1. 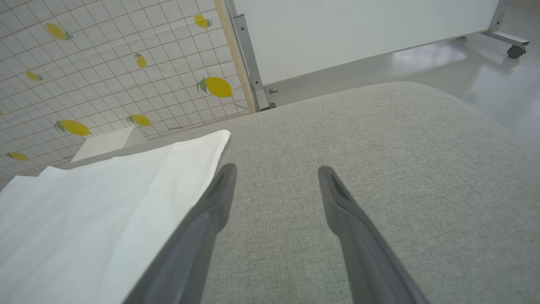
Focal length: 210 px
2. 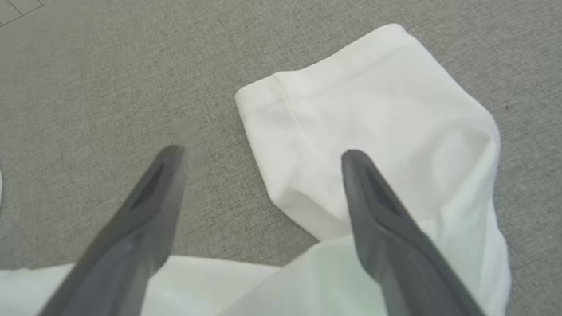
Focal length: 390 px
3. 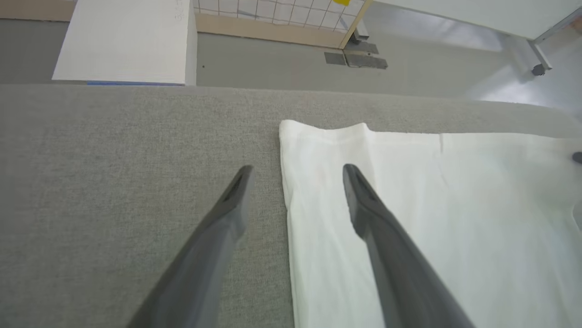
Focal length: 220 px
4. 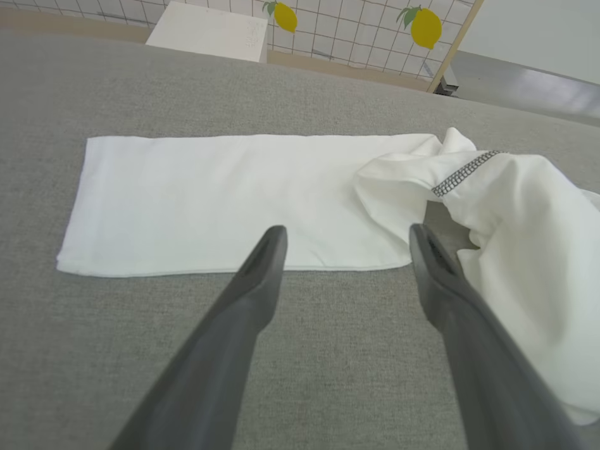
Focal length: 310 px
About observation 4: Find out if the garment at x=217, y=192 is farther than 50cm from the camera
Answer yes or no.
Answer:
no
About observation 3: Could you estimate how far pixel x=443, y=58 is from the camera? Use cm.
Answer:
88.2cm
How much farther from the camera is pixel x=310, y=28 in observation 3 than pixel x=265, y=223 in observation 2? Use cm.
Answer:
47.1cm
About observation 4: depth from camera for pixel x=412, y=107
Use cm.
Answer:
29.7cm
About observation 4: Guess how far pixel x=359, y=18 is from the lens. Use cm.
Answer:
66.1cm
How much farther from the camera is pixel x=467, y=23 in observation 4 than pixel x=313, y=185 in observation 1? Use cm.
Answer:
44.9cm
